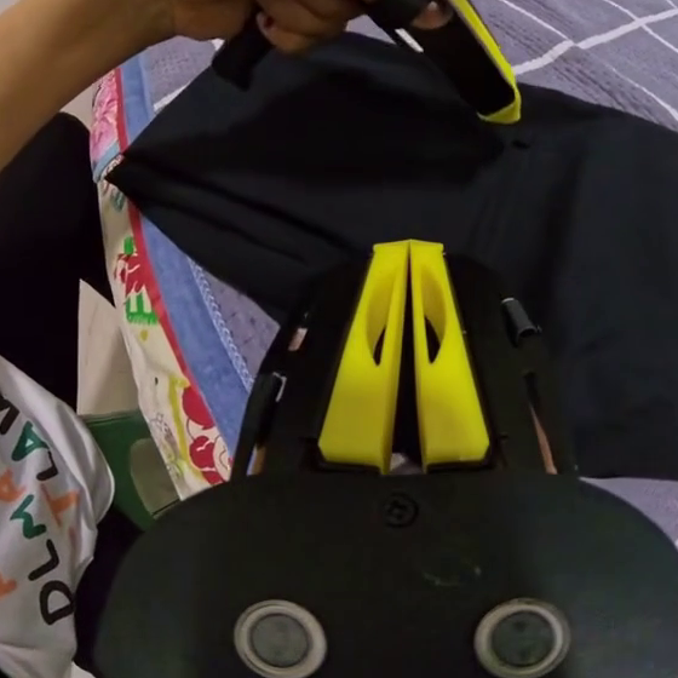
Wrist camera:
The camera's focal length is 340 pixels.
| the pants @ (662, 291) range from camera (cm) | 17.1 |
| pixel (494, 167) depth (cm) | 22.7 |
| pixel (177, 231) depth from viewpoint (cm) | 27.4 |
| camera-to-pixel (612, 58) distance (cm) | 22.1 |
| lens-to-pixel (612, 293) distance (cm) | 18.1 |
| deeper object, pixel (619, 434) vs pixel (265, 182) | pixel (265, 182) |
